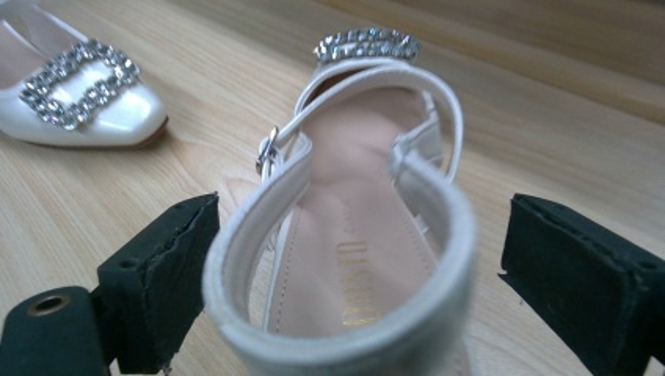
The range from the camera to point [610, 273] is 6.1 cm.
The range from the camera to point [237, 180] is 19.5 cm.
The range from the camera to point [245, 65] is 26.0 cm.
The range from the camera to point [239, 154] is 20.7 cm.
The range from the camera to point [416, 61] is 24.6 cm.
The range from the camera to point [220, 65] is 26.2 cm.
